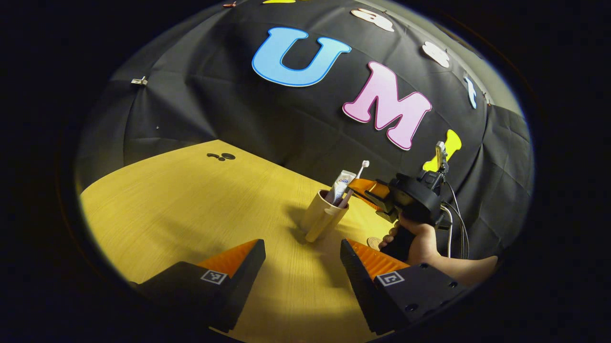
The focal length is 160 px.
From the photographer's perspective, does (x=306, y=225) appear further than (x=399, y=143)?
No

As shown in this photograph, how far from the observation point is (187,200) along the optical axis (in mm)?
220

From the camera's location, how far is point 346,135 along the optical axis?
535 mm

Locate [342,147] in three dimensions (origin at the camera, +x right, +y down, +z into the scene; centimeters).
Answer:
(14.4, -12.2, 56.3)

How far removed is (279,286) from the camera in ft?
0.520

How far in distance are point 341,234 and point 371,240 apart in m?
0.106

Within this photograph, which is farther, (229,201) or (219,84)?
(219,84)

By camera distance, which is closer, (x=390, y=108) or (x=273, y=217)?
(x=273, y=217)

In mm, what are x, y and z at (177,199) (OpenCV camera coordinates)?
(-236, 49, 208)

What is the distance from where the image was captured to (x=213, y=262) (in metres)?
0.083

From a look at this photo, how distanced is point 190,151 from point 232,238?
360mm

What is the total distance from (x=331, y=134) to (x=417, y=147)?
16.03 inches

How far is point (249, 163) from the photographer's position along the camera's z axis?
50.2cm

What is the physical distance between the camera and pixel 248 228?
0.244m

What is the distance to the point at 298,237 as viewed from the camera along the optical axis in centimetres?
28.0

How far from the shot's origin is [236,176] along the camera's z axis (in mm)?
387

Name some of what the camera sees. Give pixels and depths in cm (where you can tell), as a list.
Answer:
- white toothbrush [364,165]
- wooden desk [191,205]: 21.8 cm
- beige cup [321,217]: 24.3 cm

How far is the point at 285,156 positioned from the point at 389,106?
0.468 m
